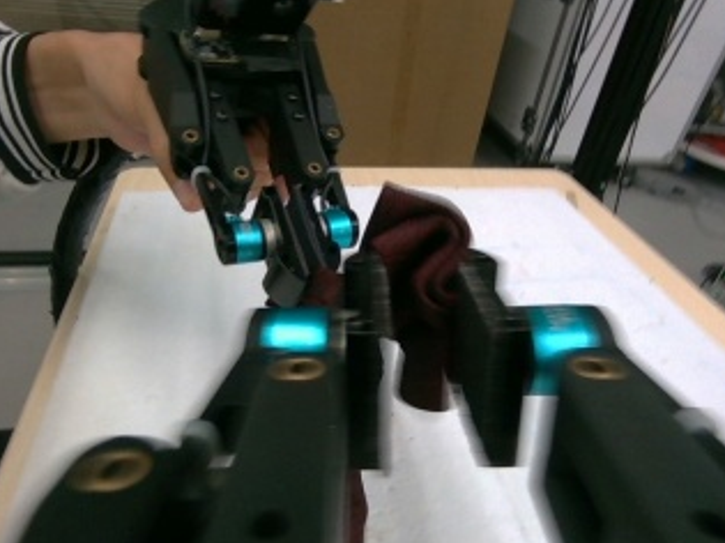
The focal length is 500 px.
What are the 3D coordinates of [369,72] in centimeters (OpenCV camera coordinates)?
(2.6, -74.7, 187.2)

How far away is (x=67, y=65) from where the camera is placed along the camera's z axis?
0.244 m

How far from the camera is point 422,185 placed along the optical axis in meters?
0.617

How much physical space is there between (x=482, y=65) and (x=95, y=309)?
1.905 metres

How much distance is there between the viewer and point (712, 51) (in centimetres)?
217.4

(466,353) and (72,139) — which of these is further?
(72,139)

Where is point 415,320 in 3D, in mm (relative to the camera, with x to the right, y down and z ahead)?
(12, 11, 114)

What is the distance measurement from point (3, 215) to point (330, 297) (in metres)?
1.863

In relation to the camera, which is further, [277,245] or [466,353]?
[277,245]

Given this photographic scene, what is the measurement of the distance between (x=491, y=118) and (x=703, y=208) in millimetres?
1071

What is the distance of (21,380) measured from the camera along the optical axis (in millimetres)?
1139

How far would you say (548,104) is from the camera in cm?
210.8

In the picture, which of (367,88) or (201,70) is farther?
(367,88)

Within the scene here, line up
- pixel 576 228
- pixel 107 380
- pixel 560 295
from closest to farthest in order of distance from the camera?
pixel 107 380 → pixel 560 295 → pixel 576 228

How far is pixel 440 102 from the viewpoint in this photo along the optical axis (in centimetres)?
199.3

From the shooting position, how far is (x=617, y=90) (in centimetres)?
124.8

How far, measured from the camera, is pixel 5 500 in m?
0.255

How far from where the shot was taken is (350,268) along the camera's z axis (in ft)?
0.362

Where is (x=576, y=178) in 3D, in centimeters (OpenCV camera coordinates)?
(61.2, -26.7, 142.3)

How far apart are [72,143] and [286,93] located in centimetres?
15.4

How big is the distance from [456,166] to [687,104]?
1165 millimetres

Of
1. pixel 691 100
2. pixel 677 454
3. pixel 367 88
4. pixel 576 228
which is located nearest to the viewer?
pixel 677 454

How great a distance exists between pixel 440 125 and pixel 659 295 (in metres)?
1.704
